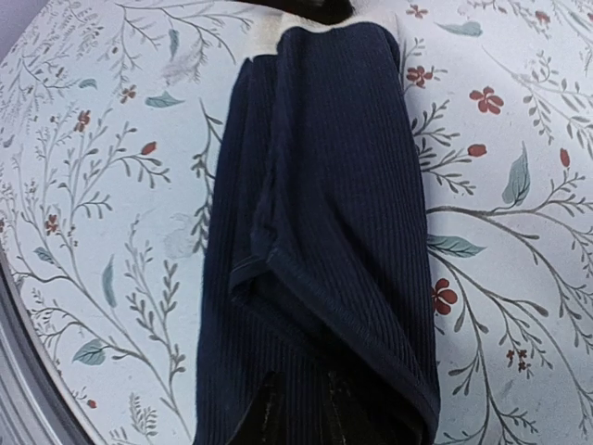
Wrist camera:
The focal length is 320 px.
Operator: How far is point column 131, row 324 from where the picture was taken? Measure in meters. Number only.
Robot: 0.142
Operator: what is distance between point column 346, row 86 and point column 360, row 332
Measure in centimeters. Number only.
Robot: 9.6
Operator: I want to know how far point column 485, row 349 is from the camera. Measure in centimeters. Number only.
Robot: 10.5
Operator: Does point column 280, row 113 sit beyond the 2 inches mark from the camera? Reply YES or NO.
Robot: YES
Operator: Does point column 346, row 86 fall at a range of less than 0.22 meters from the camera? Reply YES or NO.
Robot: YES
